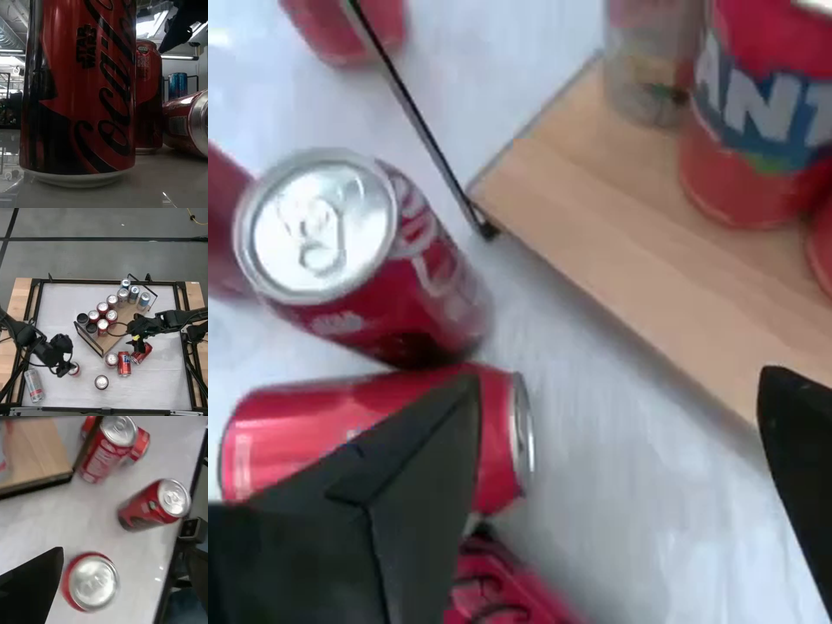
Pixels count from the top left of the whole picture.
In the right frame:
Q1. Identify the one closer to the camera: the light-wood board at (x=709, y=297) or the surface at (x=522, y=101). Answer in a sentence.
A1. Of the light-wood board at (x=709, y=297) and the surface at (x=522, y=101), the shallower in depth is the light-wood board at (x=709, y=297).

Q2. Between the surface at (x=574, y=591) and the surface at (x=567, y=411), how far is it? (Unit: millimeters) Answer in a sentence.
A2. In the real scene, the surface at (x=567, y=411) and the surface at (x=574, y=591) are separated by 83 millimetres, point to point.

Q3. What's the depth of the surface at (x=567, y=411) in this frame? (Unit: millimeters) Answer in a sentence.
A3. The camera sees the surface at (x=567, y=411) at a depth of 280 millimetres.

